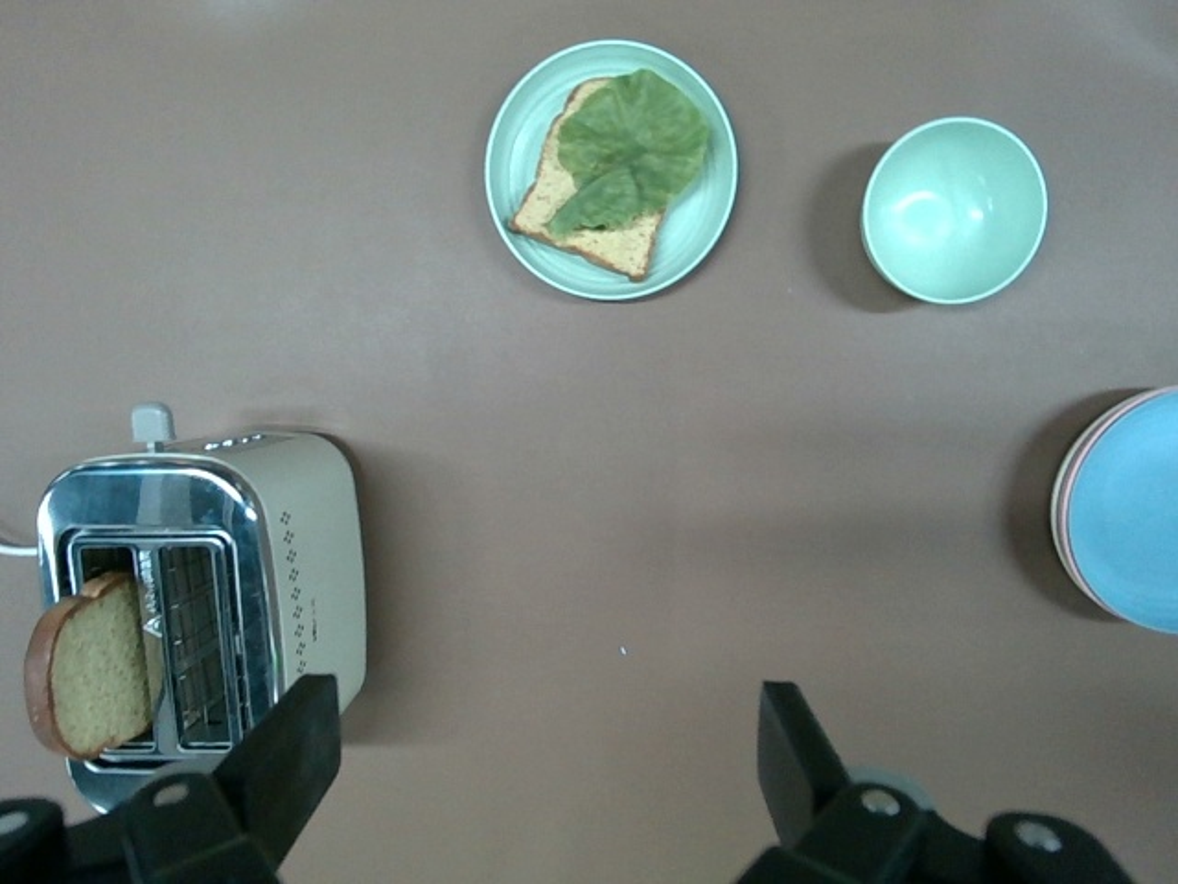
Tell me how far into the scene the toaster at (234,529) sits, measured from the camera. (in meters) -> About 0.451m.
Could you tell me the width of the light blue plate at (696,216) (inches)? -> About 7.8in.
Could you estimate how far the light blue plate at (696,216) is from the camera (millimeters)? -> About 574mm.
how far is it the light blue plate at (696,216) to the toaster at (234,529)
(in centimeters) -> About 41.1cm.
